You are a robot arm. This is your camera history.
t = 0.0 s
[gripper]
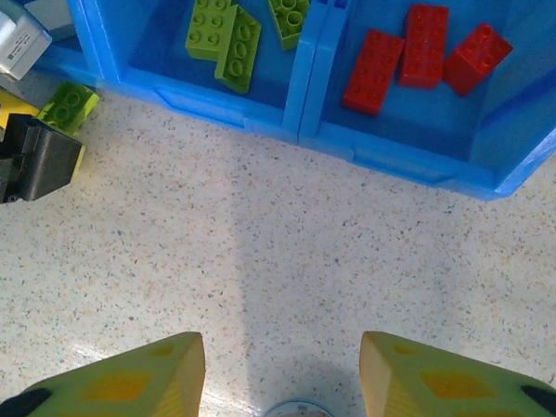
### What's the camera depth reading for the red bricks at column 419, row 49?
29.4 cm.

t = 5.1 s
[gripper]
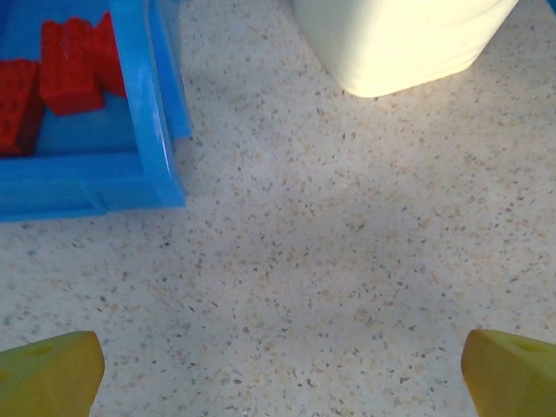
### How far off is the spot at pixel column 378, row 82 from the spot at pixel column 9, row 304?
25.4 cm.

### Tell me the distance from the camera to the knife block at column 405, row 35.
21.5 cm.

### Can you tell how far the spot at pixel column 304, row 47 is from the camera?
27.5 cm.

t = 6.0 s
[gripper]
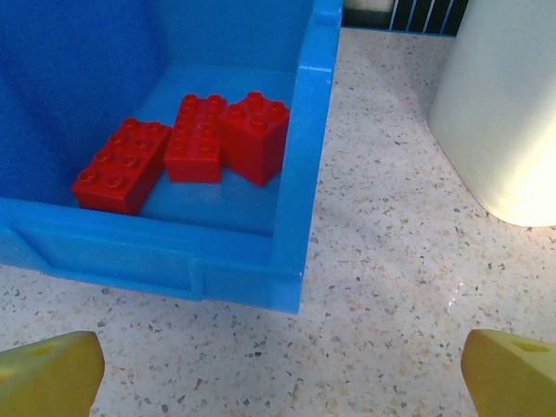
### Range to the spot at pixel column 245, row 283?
13.3 cm.

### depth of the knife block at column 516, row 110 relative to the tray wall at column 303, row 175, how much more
7.4 cm.

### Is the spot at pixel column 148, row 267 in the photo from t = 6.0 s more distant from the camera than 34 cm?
No.

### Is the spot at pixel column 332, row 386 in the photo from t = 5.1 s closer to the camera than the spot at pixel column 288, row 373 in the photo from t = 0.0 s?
Yes.

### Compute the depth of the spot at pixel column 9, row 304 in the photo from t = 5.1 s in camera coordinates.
18.6 cm.

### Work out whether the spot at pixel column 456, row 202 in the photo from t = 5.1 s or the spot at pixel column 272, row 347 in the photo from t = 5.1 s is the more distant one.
The spot at pixel column 456, row 202 in the photo from t = 5.1 s.

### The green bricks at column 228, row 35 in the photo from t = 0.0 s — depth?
29.5 cm.

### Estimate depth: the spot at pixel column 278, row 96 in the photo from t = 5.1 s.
25.3 cm.

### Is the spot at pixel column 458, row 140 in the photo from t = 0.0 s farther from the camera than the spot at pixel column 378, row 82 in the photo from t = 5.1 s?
Yes.

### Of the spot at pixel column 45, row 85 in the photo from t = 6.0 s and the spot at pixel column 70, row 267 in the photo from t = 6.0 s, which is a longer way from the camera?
The spot at pixel column 45, row 85 in the photo from t = 6.0 s.

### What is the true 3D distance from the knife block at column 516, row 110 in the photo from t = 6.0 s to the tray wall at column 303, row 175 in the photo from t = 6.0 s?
14.2 cm.

